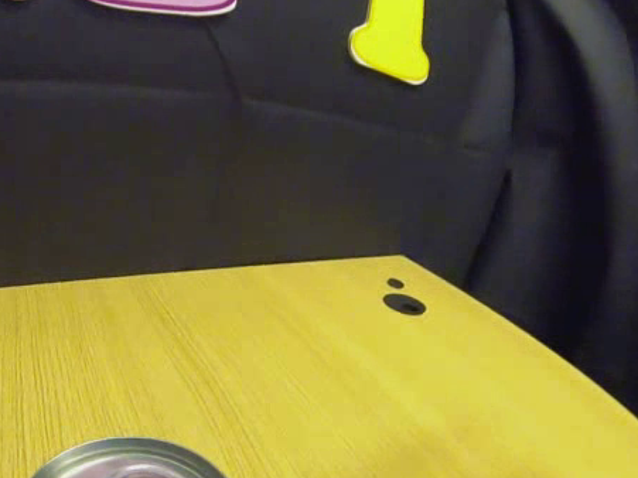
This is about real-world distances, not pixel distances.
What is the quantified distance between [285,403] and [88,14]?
0.404 metres

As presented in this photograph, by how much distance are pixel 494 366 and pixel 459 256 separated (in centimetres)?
36.2

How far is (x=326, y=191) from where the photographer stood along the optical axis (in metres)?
0.567

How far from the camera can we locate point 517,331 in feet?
1.892

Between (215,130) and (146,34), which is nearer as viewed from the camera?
(146,34)

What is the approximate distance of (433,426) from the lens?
345 mm

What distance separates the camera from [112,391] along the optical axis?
0.291 metres

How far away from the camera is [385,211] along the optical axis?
64.7 cm

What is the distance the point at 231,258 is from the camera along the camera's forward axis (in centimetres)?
54.0

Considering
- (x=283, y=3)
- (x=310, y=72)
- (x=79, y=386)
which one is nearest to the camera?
(x=79, y=386)

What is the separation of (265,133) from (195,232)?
0.485ft

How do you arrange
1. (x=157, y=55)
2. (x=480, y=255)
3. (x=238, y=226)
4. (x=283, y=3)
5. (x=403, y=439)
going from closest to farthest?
1. (x=403, y=439)
2. (x=157, y=55)
3. (x=283, y=3)
4. (x=238, y=226)
5. (x=480, y=255)

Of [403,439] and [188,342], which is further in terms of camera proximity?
[188,342]

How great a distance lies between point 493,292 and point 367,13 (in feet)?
1.909

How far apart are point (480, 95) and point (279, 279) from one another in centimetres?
45.5

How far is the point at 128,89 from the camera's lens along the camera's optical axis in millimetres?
371

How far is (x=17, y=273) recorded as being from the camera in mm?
387

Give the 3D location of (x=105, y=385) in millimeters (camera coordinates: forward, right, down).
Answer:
(296, -157, 126)

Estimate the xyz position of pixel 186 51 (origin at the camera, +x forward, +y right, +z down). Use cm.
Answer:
(38.4, -10.5, -20.4)

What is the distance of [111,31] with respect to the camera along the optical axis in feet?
1.099

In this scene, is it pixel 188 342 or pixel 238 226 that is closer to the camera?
pixel 188 342

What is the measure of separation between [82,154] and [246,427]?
1.015 feet

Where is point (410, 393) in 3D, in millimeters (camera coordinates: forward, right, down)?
(383, 92, 147)
